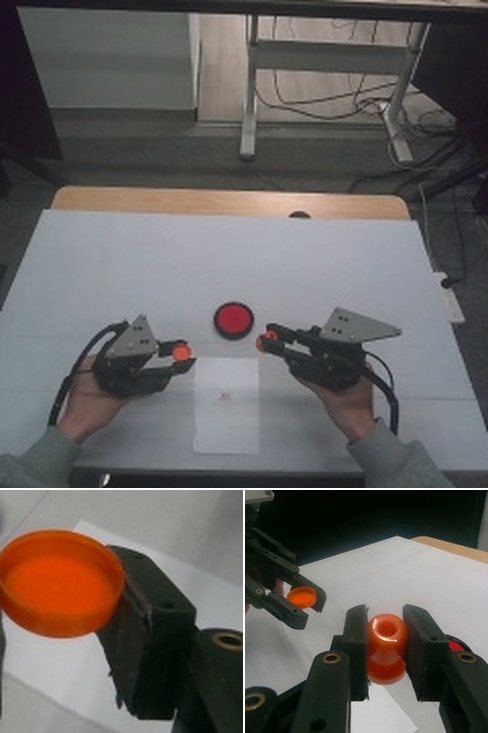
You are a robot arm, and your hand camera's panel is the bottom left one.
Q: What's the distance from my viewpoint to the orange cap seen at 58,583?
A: 7.8 centimeters
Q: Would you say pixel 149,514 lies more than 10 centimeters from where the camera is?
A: yes
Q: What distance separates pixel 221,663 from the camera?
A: 7.2 centimeters
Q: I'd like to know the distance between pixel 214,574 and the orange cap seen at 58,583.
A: 16.4 centimeters
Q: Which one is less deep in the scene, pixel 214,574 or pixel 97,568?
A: pixel 97,568
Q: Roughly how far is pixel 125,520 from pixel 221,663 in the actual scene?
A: 18.1 centimeters
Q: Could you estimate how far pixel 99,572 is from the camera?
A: 8.4 centimeters
